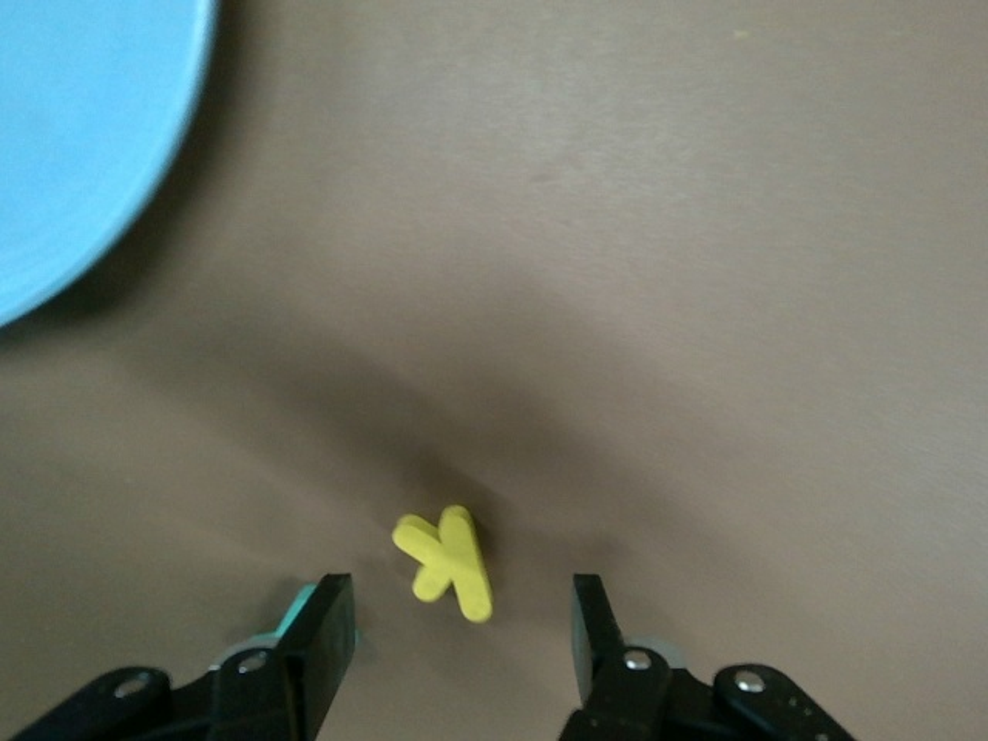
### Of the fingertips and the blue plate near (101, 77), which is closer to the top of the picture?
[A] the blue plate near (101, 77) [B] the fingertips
A

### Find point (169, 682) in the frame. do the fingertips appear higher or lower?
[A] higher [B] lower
A

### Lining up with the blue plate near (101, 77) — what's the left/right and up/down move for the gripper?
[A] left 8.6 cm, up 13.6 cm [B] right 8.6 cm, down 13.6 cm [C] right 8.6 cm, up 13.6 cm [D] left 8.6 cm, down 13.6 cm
A

